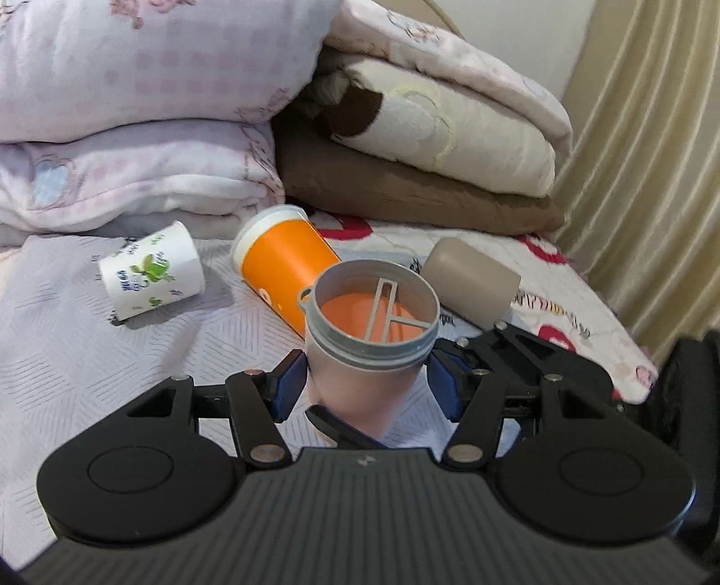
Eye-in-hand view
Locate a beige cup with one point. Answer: <473, 281>
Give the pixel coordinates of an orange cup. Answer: <288, 266>
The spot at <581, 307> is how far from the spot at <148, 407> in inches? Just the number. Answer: 28.9
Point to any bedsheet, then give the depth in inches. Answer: <90, 369>, 7.3 inches
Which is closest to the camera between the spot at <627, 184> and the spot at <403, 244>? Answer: spot at <403, 244>
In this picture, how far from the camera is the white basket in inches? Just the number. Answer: Not in frame
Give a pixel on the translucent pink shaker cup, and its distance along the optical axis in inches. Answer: <360, 383>, 5.3 inches
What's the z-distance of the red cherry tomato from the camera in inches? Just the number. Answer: Not visible
